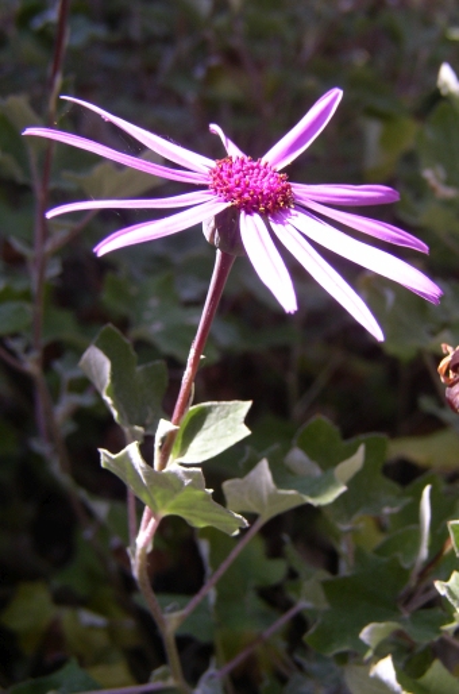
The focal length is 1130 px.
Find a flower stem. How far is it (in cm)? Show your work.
Pixel: (197, 350)
Endpoints: (159, 469), (227, 253)
Size in the image = √((227 - 159)² + (469 - 253)²) = 226 px
Physical size ≈ 2.5 cm
Distance from the camera = focal length · physical size / size in the image = 1130 · 2.5 / 226 = 12.5 cm
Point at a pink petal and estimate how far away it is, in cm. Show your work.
Pixel: (119, 155)
Endpoints: (24, 130), (207, 182)
Size in the image = √((207 - 24)² + (182 - 130)²) = 190 px
Physical size ≈ 2.2 cm
Distance from the camera = focal length · physical size / size in the image = 1130 · 2.2 / 190 = 13.1 cm
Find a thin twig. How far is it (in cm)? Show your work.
Pixel: (219, 571)
Endpoints: (176, 627), (261, 517)
Size in the image = √((261 - 176)² + (627 - 517)²) = 139 px
Physical size ≈ 1.8 cm
Distance from the camera = focal length · physical size / size in the image = 1130 · 1.8 / 139 = 14.6 cm
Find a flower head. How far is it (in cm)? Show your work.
Pixel: (263, 207)
Endpoints: (29, 130), (438, 288)
Size in the image = √((438 - 29)² + (288 - 130)²) = 438 px
Physical size ≈ 5.1 cm
Distance from the camera = focal length · physical size / size in the image = 1130 · 5.1 / 438 = 13.2 cm
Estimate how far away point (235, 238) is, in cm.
12.4
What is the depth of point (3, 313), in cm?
18.4
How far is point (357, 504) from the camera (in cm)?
16.6
